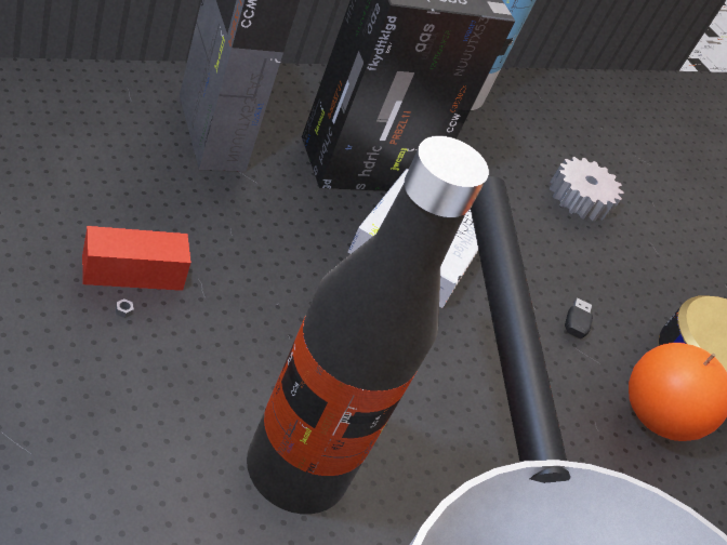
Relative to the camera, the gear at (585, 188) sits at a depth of 31.3 inches.
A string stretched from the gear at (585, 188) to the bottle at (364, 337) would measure 16.5 inches.
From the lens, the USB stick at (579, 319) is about 27.5 inches away.
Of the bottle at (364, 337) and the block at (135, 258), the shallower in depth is the bottle.
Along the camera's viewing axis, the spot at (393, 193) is 27.6 inches out.
